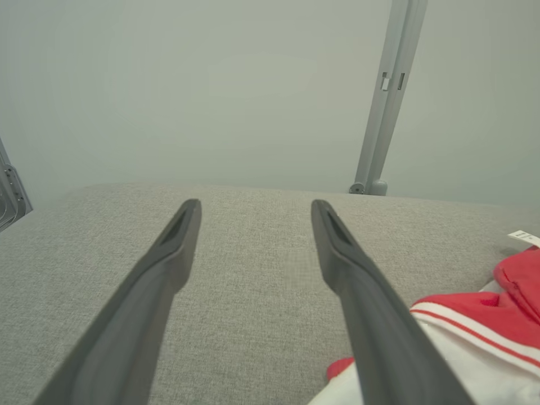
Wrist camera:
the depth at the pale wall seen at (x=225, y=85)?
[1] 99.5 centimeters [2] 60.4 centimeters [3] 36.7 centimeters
[2]

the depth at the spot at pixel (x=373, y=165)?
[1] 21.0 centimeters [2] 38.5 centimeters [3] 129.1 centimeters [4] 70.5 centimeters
[4]

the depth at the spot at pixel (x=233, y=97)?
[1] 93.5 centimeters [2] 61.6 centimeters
[2]

